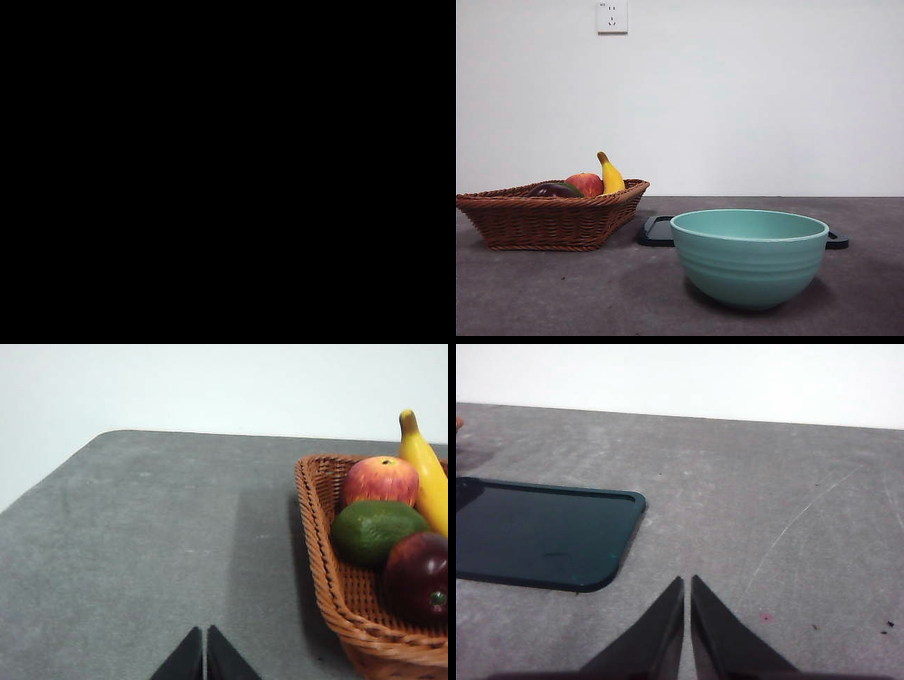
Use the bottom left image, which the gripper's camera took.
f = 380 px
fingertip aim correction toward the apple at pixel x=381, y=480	0.16 metres to the right, 0.00 metres up
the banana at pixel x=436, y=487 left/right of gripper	Right
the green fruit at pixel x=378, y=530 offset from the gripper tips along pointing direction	0.19 metres
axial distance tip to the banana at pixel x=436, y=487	0.26 metres
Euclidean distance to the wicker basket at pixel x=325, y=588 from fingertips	0.14 metres
